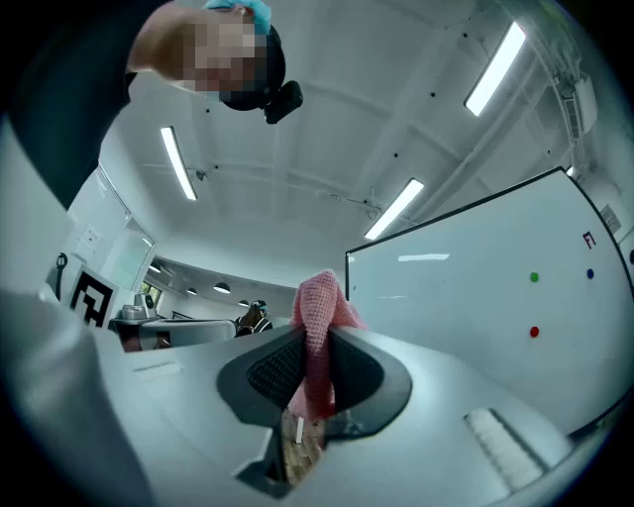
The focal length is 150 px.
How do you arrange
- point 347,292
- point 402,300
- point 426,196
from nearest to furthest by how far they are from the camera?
1. point 402,300
2. point 347,292
3. point 426,196

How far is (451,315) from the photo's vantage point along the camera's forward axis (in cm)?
36.8

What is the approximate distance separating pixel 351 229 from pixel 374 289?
2986mm

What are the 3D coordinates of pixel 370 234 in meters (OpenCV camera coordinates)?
(0.827, -0.258, 2.250)

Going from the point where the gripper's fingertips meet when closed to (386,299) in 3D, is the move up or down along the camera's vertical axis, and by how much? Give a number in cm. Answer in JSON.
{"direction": "down", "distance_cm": 14.5}

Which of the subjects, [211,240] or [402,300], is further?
[211,240]

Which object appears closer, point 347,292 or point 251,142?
point 347,292

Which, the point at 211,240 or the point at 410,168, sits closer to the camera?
the point at 410,168

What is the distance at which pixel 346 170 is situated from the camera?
2.319m

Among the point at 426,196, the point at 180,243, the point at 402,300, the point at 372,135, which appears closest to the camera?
the point at 402,300

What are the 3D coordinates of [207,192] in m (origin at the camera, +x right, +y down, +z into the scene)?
(-2.337, -1.231, 2.621)

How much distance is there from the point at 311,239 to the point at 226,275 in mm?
2055

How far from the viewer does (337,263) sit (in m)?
3.458

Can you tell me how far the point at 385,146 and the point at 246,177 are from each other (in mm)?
2460

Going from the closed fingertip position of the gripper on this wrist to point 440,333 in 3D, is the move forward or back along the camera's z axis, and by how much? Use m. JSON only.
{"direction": "forward", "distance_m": 0.262}

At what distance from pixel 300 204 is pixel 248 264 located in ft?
5.466

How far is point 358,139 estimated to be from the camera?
1.842 m

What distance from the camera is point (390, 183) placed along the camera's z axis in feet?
7.601

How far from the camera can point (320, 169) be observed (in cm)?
236.2

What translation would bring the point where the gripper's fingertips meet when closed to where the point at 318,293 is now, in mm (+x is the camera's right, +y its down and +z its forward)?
(7, -21, 1)

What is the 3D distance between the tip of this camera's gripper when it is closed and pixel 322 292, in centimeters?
2.4

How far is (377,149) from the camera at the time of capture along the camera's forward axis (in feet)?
6.139

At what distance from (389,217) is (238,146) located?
2.618 metres

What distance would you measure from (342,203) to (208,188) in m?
2.764

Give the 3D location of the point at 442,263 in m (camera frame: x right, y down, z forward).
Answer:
(0.458, 0.049, 0.456)

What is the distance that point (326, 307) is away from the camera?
0.344ft

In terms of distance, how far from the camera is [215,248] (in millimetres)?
2884
